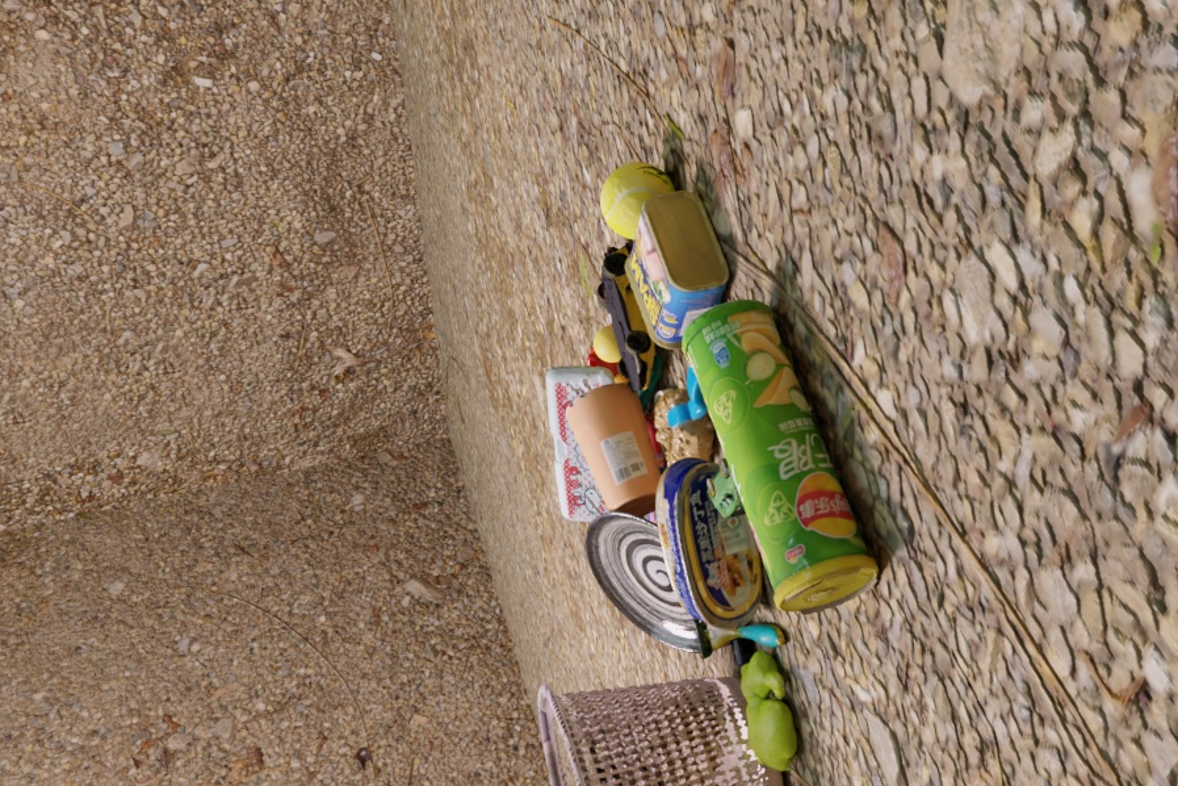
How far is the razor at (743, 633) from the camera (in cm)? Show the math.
Opposite edges: (697, 638), (786, 640)
Physical size across the view ≈ 7.8 cm
Size in the image = √((786 − 697)² + (640 − 638)²) = 89 px
Focal length ≈ 1210 px
Distance from the camera = focal length × physical size / size in the image = 1210 × 7.8 / 89 = 106.0 cm
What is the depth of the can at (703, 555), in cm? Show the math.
Opposite edges: (681, 459), (734, 630)
Physical size across the view ≈ 15.4 cm
Size in the image = √((734 − 681)² + (630 − 459)²) = 179 px
Distance from the camera = focal length × physical size / size in the image = 1210 × 15.4 / 179 = 104.1 cm
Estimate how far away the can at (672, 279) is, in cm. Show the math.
Opposite edges: (649, 197), (696, 318)
Physical size across the view ≈ 10.6 cm
Size in the image = √((696 − 649)² + (318 − 197)²) = 130 px
Distance from the camera = focal length × physical size / size in the image = 1210 × 10.6 / 130 = 98.7 cm
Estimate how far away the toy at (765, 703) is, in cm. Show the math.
Opposite edges: (761, 649), (777, 770)
Physical size across the view ≈ 10.6 cm
Size in the image = √((777 − 761)² + (770 − 649)²) = 122 px
Distance from the camera = focal length × physical size / size in the image = 1210 × 10.6 / 122 = 105.1 cm
